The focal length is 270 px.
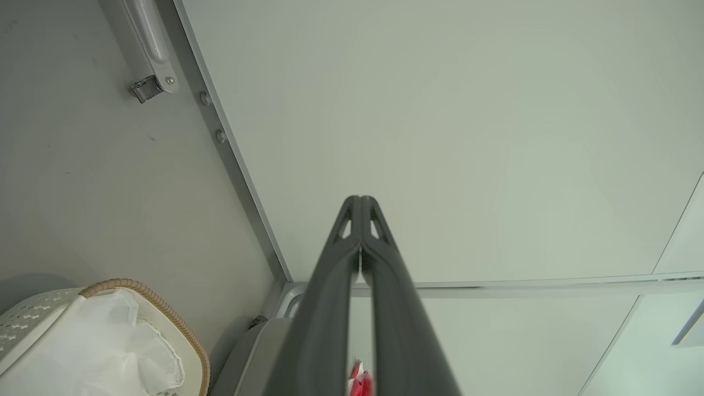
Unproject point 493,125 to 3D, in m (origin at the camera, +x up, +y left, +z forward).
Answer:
(0.130, -0.289, 0.543)

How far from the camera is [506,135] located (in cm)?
55.2

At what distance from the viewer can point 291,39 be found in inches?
19.30

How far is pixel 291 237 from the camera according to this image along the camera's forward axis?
82.0 centimetres

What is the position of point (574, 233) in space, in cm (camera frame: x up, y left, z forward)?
(-11.1, -56.5, 66.3)

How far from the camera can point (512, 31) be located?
43.8cm

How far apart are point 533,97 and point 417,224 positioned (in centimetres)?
39.7

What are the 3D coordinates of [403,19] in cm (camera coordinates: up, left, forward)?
(29.0, -9.0, 45.3)

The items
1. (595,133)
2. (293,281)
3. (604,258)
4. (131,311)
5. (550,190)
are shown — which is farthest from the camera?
(293,281)

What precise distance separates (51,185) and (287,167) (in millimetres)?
412

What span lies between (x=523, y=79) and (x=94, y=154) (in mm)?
741

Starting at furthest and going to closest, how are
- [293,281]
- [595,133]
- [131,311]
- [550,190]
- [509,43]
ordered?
[293,281] → [550,190] → [595,133] → [509,43] → [131,311]

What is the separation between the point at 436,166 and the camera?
2.047 feet

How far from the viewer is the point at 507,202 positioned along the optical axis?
0.65 metres

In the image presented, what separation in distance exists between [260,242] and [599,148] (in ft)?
2.95

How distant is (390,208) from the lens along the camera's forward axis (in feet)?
2.33

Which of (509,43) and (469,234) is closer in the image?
(509,43)

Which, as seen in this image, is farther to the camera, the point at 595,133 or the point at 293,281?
the point at 293,281

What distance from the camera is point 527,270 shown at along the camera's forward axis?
77.1cm

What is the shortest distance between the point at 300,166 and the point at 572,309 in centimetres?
89.9

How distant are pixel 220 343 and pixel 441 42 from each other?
80.2 cm

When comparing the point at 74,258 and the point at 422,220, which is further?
the point at 422,220

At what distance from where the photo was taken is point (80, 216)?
1.257 ft
